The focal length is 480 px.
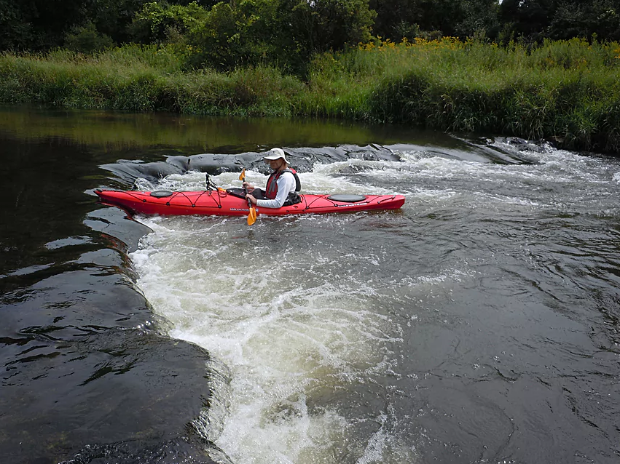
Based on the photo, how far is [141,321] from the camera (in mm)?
2901

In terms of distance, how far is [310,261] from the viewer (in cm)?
417

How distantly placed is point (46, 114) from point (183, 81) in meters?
3.24

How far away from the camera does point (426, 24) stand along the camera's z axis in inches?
741

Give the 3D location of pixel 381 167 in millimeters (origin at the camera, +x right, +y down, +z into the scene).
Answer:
(1130, -1021, 7565)

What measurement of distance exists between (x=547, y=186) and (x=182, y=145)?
5.75m

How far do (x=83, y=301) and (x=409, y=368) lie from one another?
206 centimetres

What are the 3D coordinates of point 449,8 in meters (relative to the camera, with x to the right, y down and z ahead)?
(5.34, -8.55, 18.25)

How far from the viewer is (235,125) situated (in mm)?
10490

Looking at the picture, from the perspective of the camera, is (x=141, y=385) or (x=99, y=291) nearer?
(x=141, y=385)

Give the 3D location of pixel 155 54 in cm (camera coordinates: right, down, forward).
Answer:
(-468, -537, 1445)

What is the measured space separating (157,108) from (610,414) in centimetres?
1171

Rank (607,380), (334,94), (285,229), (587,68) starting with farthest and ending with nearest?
(334,94) > (587,68) > (285,229) > (607,380)

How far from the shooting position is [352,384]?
2603 millimetres

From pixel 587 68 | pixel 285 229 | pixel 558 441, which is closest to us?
pixel 558 441

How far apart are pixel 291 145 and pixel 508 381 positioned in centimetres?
642

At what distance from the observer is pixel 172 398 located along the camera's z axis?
2285 mm

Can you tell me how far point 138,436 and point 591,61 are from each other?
11714mm

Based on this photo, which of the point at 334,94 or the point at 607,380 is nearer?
the point at 607,380

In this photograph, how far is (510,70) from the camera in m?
10.2

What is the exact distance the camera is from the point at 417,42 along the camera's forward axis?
14373 mm

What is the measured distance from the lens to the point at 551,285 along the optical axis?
374cm

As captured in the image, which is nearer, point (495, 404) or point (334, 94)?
point (495, 404)
